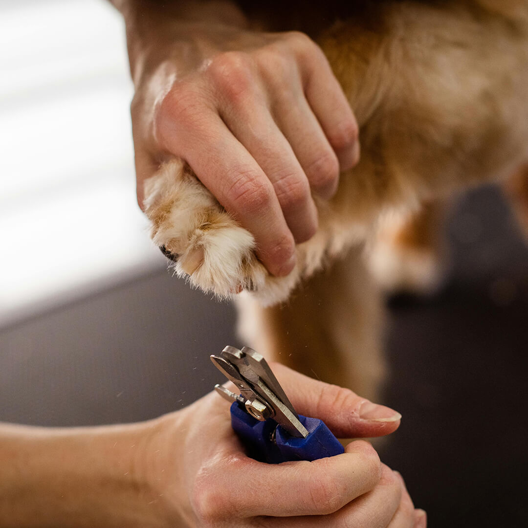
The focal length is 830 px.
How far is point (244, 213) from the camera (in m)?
0.381
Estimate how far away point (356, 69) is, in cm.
51.5
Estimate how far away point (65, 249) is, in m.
0.473
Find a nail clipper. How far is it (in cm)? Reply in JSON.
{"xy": [270, 413], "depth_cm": 35.4}
